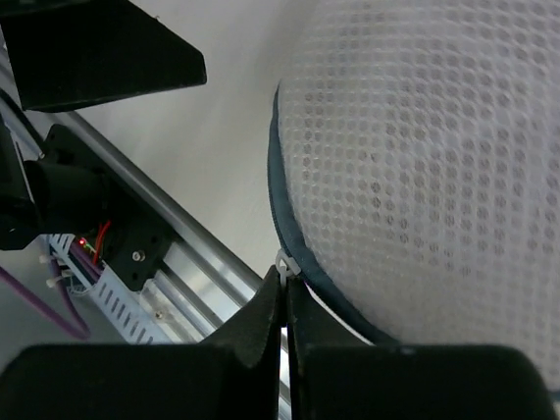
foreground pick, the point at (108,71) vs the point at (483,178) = the point at (483,178)
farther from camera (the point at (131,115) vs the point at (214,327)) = the point at (131,115)
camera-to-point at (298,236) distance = 0.121 meters
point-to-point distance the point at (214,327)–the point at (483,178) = 0.255 meters
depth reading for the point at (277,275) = 0.134 meters
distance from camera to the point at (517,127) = 0.098 meters
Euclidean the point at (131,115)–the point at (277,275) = 0.291 meters
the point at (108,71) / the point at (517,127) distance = 0.147 meters
